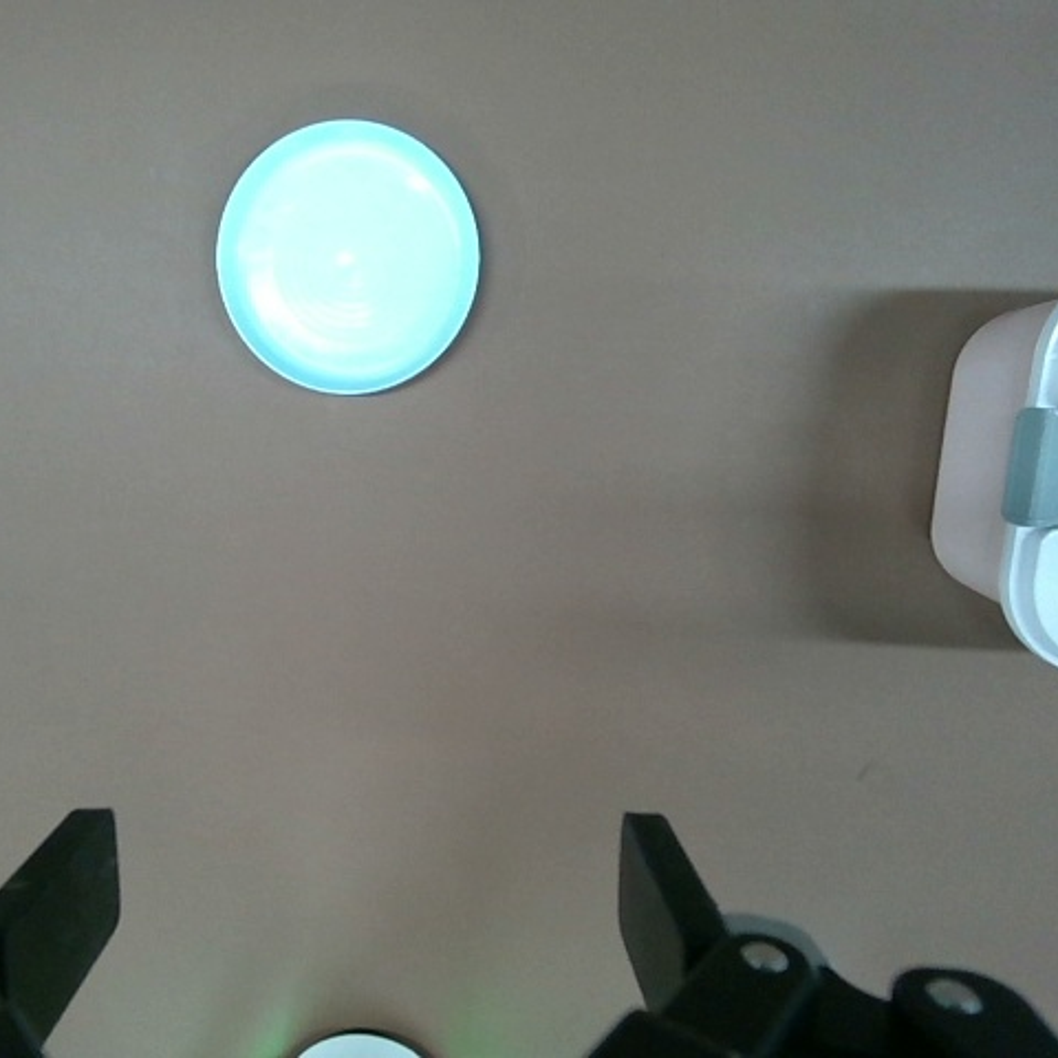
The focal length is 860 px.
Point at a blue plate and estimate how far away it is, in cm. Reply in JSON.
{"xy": [349, 256], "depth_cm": 60.5}
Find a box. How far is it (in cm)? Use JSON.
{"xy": [1056, 497], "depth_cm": 46.1}
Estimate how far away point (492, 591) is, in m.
0.650
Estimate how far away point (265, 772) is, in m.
0.688
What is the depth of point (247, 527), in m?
0.652
